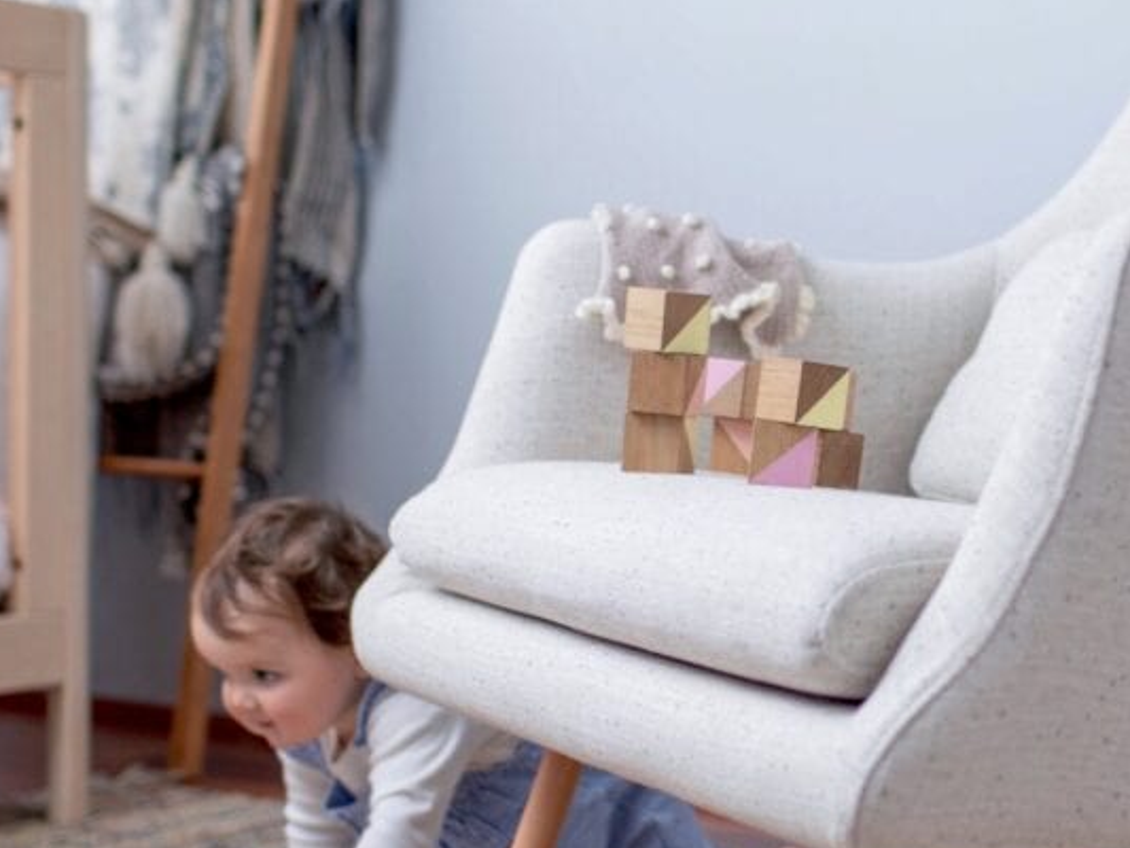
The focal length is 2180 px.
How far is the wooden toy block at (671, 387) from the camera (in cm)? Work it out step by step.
Edges: (627, 383), (700, 383)
True span ≈ 4.5 cm
Apparent span = 700 - 627 = 73 px
Depth = focal length × true span / apparent span = 2180 × 4.5 / 73 = 134.4 cm
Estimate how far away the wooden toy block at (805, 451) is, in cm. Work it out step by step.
Edges: (752, 450), (861, 461)
True span ≈ 6.5 cm
Apparent span = √((861 - 752)² + (461 - 450)²) = 110 px
Depth = focal length × true span / apparent span = 2180 × 6.5 / 110 = 128.8 cm
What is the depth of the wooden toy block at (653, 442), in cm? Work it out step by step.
Edges: (621, 447), (692, 447)
True span ≈ 4.4 cm
Apparent span = 692 - 621 = 71 px
Depth = focal length × true span / apparent span = 2180 × 4.4 / 71 = 135.1 cm
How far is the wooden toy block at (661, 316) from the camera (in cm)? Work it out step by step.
Edges: (622, 320), (712, 320)
True span ≈ 5.7 cm
Apparent span = 712 - 622 = 90 px
Depth = focal length × true span / apparent span = 2180 × 5.7 / 90 = 138.1 cm
